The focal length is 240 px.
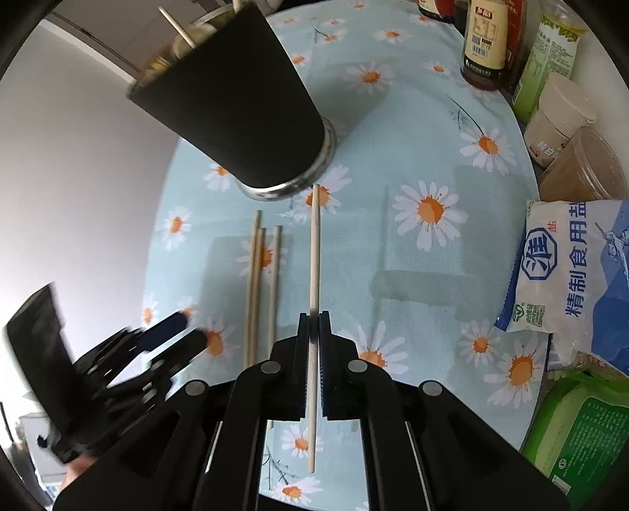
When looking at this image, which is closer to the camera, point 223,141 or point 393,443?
point 393,443

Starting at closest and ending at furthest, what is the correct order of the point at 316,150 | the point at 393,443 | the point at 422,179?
the point at 393,443 → the point at 422,179 → the point at 316,150

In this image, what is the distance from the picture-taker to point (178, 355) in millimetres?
146

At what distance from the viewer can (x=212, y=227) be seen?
0.254 metres

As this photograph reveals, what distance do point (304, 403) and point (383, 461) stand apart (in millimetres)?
33

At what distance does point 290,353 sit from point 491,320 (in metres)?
0.160

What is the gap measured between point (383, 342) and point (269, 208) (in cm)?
16.1

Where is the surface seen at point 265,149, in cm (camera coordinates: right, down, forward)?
(-3.6, -8.6, 17.1)

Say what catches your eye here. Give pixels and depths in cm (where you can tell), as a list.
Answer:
- salt bag (574, 275)
- green packet (581, 436)
- cup (232, 98): 11.7 cm

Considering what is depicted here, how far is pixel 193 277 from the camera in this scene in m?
0.252

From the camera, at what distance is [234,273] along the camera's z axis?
233 millimetres

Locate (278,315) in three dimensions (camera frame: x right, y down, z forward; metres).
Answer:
(-0.029, 0.048, 0.208)

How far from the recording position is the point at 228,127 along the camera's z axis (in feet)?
0.453

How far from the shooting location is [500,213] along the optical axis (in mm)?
156

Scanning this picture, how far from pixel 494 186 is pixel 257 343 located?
259 mm

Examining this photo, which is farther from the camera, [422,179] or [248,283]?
[248,283]

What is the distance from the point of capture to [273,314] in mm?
210

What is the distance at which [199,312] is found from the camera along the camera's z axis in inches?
9.49
